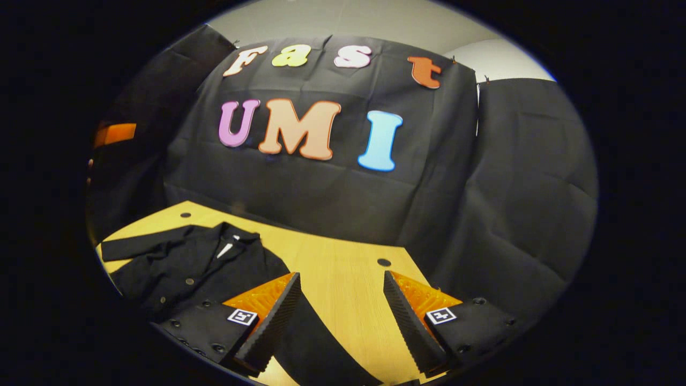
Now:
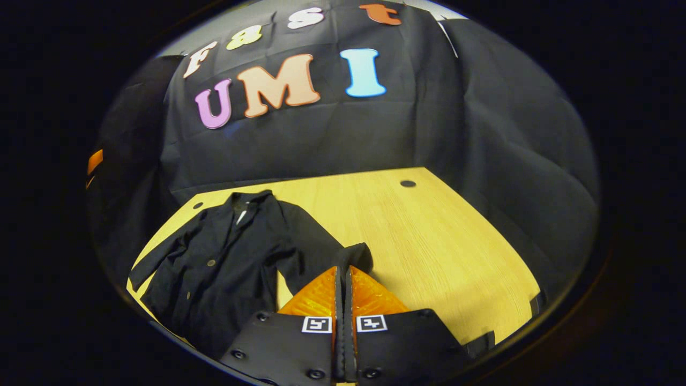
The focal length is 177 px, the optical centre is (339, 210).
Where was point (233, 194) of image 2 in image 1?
[224, 223]
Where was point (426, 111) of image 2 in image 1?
[424, 195]
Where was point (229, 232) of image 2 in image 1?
[211, 259]
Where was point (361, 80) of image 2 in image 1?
[376, 149]
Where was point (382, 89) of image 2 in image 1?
[392, 165]
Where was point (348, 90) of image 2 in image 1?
[360, 158]
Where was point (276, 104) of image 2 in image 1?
[290, 148]
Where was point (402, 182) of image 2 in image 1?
[379, 259]
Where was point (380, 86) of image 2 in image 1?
[390, 161]
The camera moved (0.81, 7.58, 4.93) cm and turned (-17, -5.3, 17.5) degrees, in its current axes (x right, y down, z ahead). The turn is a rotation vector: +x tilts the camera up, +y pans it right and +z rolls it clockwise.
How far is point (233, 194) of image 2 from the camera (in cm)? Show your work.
Match in image 1: (224, 223)
Lens distortion: too large to triangulate
Depth by eye ≈ 56.9 cm
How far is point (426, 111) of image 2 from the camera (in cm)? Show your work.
Match in image 1: (424, 195)
Lens distortion: too large to triangulate
Depth by eye ≈ 58.3 cm
